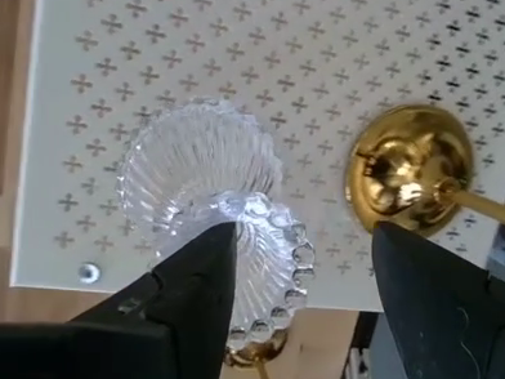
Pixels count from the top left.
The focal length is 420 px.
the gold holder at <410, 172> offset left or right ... 5.5 cm right
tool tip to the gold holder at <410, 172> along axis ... 8.4 cm
